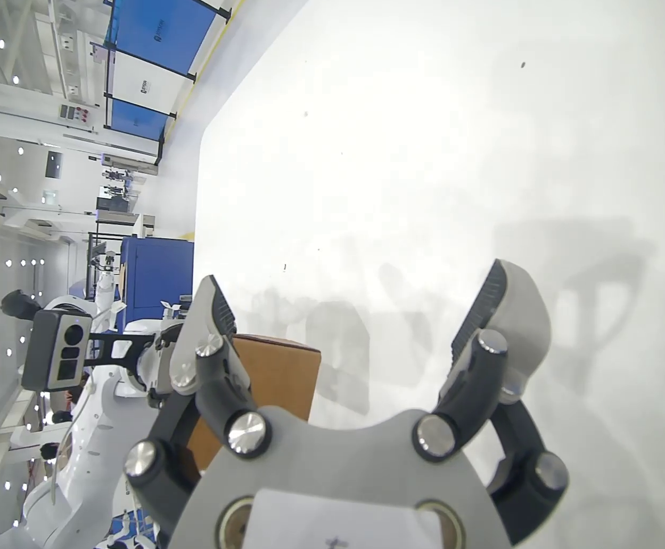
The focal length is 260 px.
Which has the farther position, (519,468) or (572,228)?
(572,228)

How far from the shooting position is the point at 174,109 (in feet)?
12.74

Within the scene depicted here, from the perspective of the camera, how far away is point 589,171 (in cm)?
12.7

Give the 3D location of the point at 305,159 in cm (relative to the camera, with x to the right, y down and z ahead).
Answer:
(-3.0, -15.3, 32.4)

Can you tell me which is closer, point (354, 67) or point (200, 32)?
point (354, 67)

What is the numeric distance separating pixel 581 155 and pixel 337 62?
0.909 feet

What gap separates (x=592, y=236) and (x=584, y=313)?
0.04m

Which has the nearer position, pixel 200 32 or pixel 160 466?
pixel 160 466

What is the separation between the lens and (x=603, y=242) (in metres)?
0.12

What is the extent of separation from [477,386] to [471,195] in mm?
155

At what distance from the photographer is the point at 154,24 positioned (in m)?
2.58

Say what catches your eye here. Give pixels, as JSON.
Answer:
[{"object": "carton", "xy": [278, 375]}]

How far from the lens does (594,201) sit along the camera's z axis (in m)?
0.13

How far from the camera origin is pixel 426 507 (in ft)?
0.16

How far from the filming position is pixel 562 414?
0.455 feet

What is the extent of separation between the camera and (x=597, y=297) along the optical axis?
0.13 m

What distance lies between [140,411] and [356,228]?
1.353 feet

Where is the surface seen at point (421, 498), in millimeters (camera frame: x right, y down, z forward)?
(18, 44, 50)
